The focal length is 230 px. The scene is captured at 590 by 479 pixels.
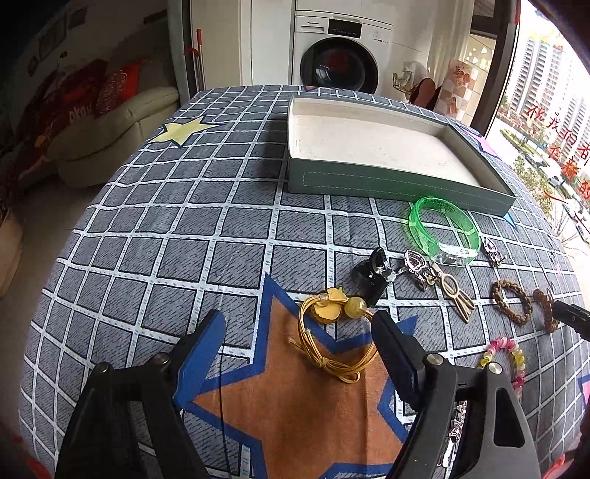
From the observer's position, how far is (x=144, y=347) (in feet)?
0.369

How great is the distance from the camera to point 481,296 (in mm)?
143

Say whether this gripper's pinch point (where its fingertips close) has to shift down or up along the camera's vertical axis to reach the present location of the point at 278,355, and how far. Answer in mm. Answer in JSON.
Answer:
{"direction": "down", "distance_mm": 24}

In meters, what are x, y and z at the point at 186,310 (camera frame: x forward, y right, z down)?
(0.131, -0.071, 0.037)

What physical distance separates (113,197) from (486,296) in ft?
1.294

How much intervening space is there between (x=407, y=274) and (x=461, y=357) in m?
0.076

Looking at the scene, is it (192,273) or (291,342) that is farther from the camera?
(192,273)

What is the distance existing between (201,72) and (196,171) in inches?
41.38

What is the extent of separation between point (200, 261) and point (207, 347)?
0.080 m

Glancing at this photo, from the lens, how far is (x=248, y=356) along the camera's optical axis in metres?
0.117

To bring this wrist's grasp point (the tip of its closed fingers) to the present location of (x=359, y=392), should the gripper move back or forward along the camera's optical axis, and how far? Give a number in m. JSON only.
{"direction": "back", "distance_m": 0.024}

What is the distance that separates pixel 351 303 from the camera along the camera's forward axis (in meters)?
0.131

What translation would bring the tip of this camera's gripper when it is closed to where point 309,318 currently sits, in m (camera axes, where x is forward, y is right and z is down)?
(0.004, 0.007, 0.005)

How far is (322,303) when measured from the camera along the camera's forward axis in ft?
0.433

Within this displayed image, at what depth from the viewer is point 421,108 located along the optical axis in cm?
43.4

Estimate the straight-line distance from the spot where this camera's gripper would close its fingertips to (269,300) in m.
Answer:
0.019

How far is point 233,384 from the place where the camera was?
0.107 m

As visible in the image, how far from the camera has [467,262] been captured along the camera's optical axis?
6.19 inches

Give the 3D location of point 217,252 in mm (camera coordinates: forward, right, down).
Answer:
(157, -58, 1)

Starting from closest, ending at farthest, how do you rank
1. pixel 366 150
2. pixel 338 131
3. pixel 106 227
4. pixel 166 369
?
pixel 166 369 < pixel 106 227 < pixel 366 150 < pixel 338 131

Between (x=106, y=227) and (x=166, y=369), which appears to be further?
(x=106, y=227)

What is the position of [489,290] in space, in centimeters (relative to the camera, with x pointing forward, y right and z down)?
(14.7, 17.0, 3.4)

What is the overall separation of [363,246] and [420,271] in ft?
0.158

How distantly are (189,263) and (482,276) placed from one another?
0.801 feet

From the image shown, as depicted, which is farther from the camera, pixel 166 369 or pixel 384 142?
pixel 384 142

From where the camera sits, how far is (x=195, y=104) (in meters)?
0.366

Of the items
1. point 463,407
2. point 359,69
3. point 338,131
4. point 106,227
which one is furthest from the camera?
point 359,69
